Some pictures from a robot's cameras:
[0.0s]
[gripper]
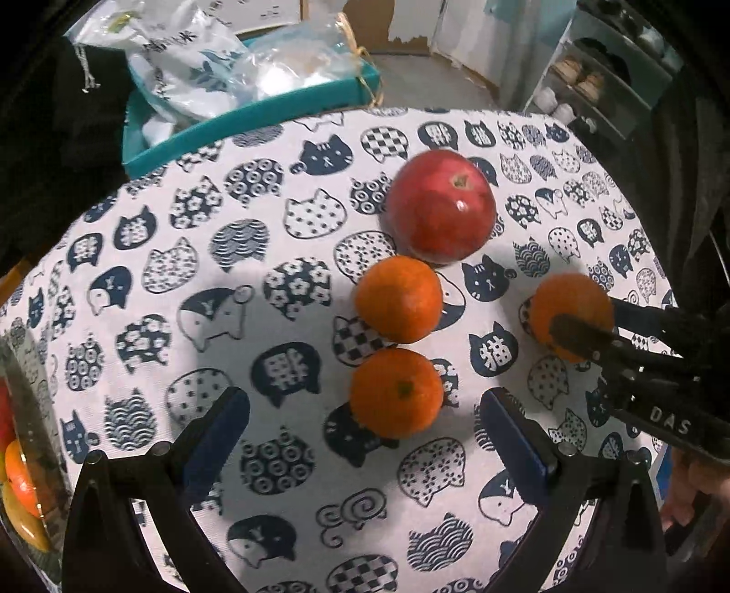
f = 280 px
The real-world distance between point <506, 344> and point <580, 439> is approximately 0.097 meters.
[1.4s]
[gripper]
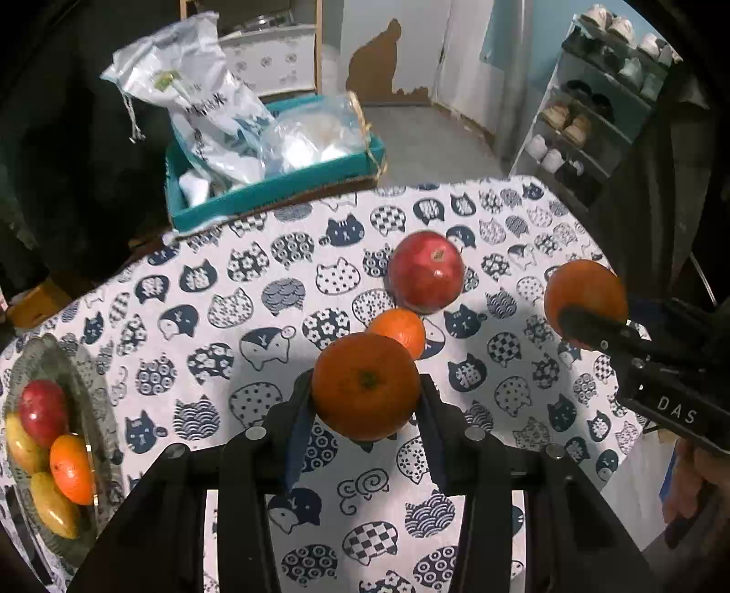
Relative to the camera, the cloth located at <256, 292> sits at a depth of 0.240 meters.
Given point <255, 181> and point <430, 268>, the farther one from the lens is point <255, 181>.
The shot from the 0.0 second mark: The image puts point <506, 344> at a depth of 0.168 meters.
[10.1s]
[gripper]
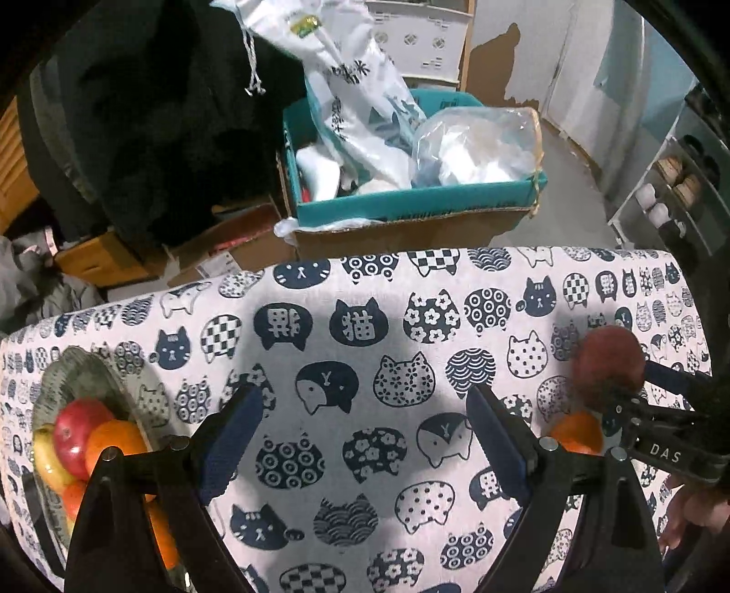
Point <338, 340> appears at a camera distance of 0.181 meters.
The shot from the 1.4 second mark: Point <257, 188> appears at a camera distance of 0.342 meters.
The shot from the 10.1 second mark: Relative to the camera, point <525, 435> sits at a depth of 0.072 meters.
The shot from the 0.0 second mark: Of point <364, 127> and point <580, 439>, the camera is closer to point <580, 439>.
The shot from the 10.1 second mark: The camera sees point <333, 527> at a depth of 0.128 meters.
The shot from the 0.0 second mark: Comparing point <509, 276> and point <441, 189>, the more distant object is point <509, 276>.
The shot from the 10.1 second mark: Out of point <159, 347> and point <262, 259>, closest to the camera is point <159, 347>.
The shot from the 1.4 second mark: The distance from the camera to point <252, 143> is 0.357 meters.
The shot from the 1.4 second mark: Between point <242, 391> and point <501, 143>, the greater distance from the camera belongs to point <501, 143>.
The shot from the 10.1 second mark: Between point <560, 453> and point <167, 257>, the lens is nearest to point <560, 453>.
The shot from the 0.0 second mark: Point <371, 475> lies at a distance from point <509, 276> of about 0.164 meters.
